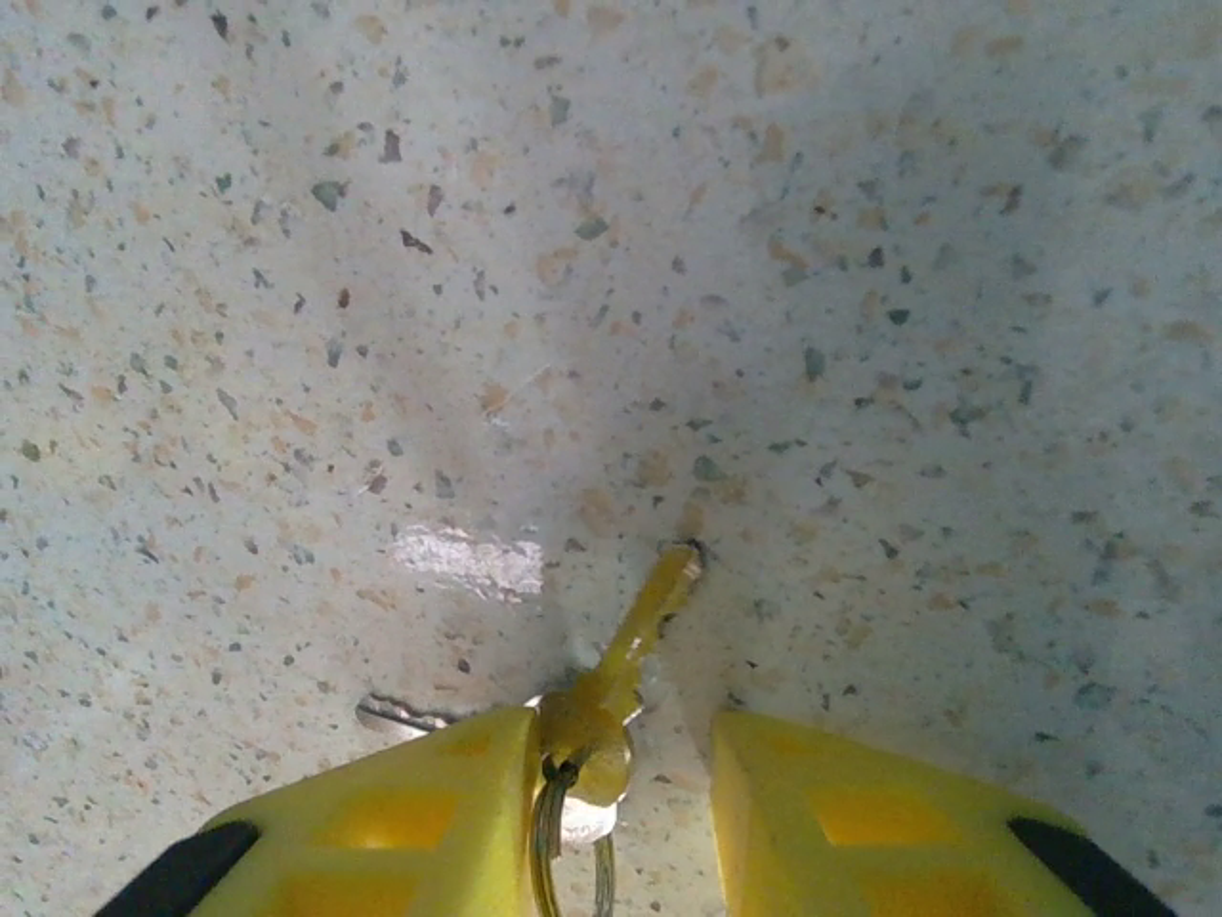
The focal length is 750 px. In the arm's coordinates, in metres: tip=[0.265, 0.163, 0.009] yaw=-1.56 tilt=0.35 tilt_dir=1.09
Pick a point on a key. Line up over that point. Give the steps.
Key: at (638, 606)
Where the gripper would land: (624, 744)
Offset right in the image ~ 0.001 m
Offset up in the image ~ 0.018 m
Image right, in the arm's axes = (cos(yaw), sin(yaw)) = (cos(-1.56), sin(-1.56)) = (0.011, -1.000)
Image up, in the arm's axes = (-sin(yaw), cos(yaw)) = (1.000, 0.011)
Move = offset right * image right + offset up * image up = 0.001 * (0.011, -1.000) + 0.018 * (1.000, 0.011) = (0.018, -0.001) m
Goal = tip + move = (0.265, 0.163) + (0.018, -0.001) = (0.283, 0.162) m
Length of the move = sqrt(0.018**2 + (-0.001)**2) = 0.018 m
Lined up before moving (within 0.02 m)? 0.018 < 0.02, so yes
